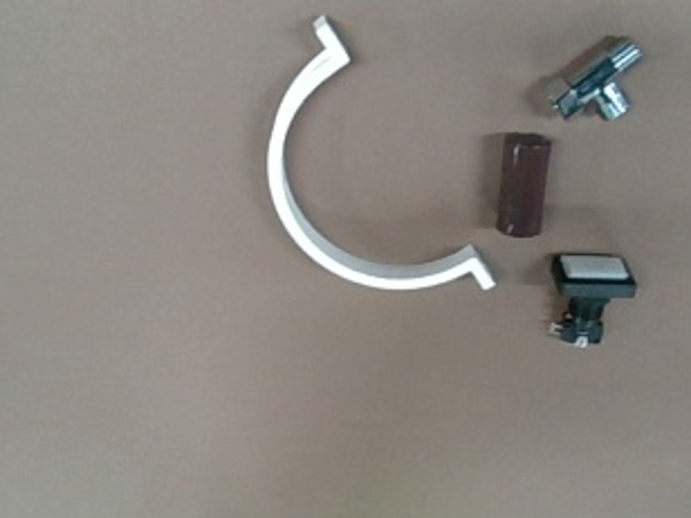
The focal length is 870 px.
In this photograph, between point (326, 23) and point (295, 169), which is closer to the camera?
point (326, 23)

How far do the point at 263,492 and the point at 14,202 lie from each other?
0.895 feet

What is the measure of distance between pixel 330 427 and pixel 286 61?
0.263 metres

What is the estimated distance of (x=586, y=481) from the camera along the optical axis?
65.2cm

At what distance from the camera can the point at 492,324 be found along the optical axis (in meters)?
0.598

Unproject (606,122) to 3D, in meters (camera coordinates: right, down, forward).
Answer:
(0.165, -0.086, 0.541)

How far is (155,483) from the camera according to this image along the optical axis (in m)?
0.651

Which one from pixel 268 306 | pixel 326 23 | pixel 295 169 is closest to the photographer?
pixel 326 23

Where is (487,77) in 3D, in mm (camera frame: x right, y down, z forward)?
(88, -111, 531)

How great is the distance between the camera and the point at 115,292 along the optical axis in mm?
589

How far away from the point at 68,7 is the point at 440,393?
34.9 cm

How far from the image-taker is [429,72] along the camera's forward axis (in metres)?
0.530

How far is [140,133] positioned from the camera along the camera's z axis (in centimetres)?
54.5

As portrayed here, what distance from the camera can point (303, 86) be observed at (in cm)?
51.7

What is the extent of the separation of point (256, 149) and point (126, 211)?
9.4 centimetres

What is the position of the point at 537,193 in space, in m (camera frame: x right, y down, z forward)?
(0.120, -0.041, 0.537)

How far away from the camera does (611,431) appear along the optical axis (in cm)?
63.4

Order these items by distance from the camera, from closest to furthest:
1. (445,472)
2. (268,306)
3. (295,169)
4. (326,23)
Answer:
(326,23) → (295,169) → (268,306) → (445,472)

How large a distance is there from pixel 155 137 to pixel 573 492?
15.82 inches

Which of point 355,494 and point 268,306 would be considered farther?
point 355,494

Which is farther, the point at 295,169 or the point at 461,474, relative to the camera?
the point at 461,474

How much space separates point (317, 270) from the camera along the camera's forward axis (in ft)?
1.909

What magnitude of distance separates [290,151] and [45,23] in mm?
160
